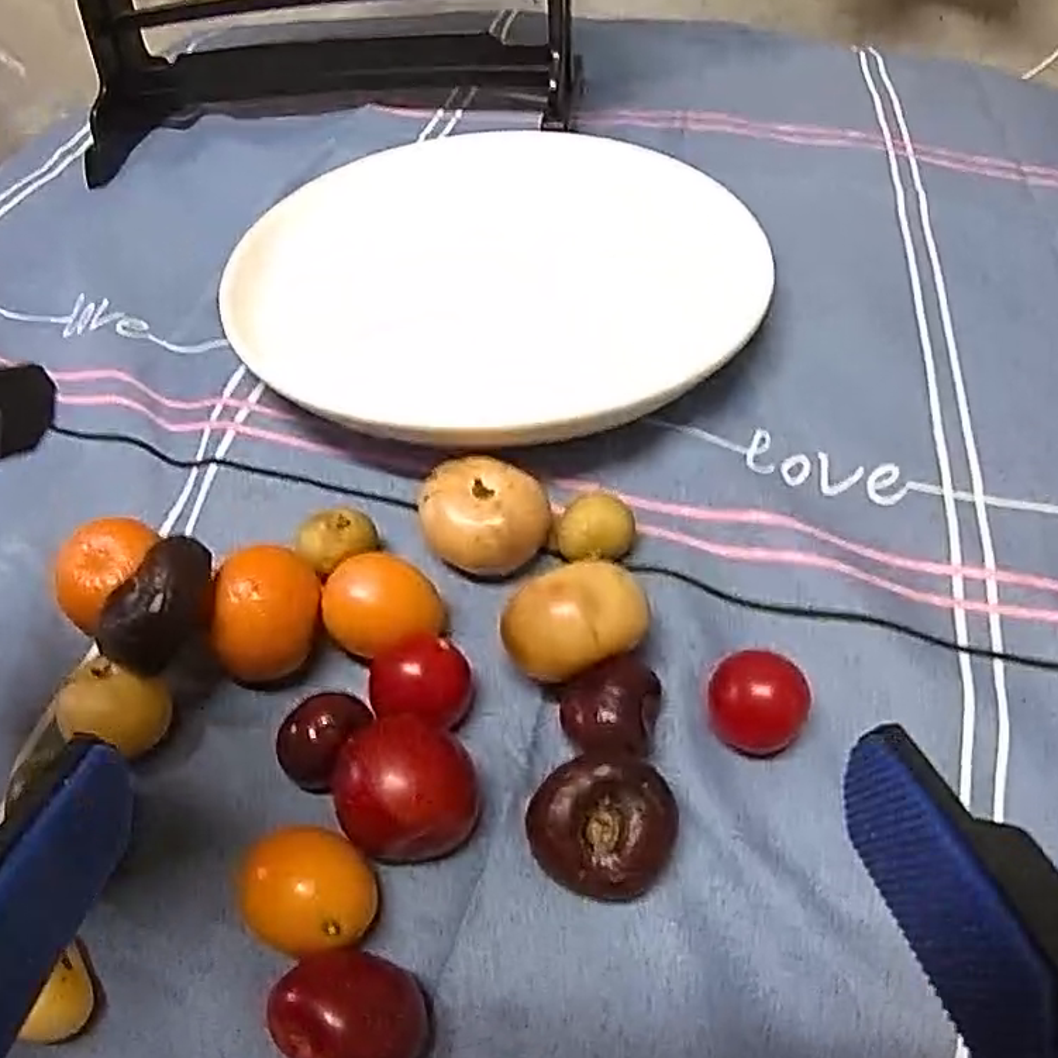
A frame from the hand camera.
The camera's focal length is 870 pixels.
Turn this photo 90° to the right: does the red plum located at (405, 788) end up below or above the dark plum located at (602, 826)?
(1) above
(2) below
(1)
Sweeping your eyes across this photo in one direction, from which side, right or left, should you start so that the dark plum located at (602, 826) is seen before the red plum located at (405, 788)?
(1) left
(2) right
(2)
